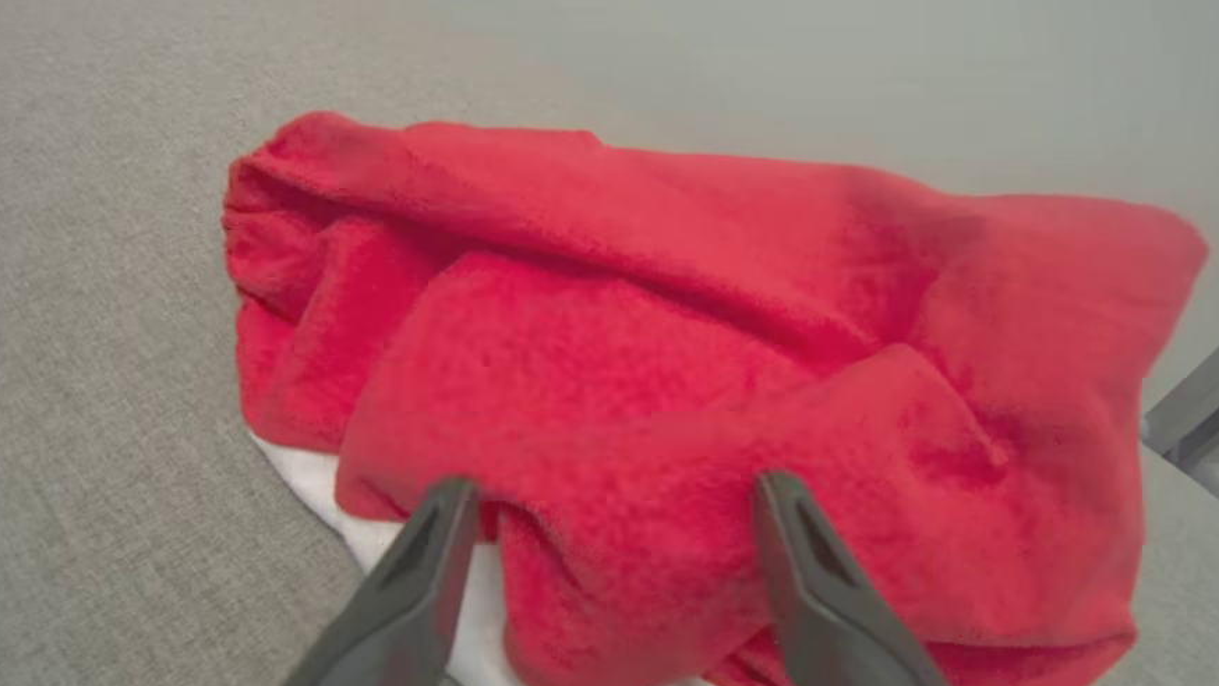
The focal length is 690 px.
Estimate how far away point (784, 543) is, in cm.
8.7
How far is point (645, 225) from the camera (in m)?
0.146
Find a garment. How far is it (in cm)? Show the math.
Position in the image: (691, 379)
Opposite edges: (238, 399), (1144, 518)
Apparent size = sqrt((1144 - 238)^2 + (518 - 399)^2) = 914 px
Real size: about 18.3 cm
Depth = focal length * real size / apparent size = 690 * 18.3 / 914 = 13.8 cm
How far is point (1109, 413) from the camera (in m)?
0.109
